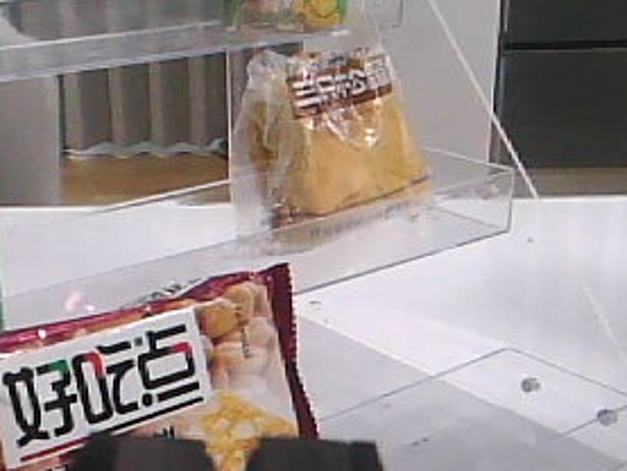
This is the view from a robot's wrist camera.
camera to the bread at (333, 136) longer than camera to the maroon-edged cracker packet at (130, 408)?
Yes
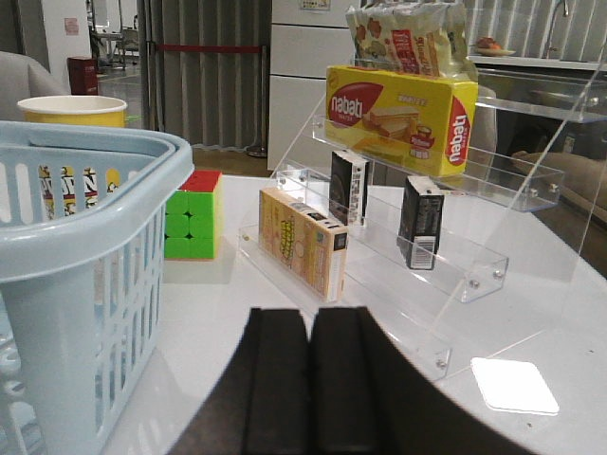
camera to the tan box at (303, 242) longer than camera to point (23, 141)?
Yes
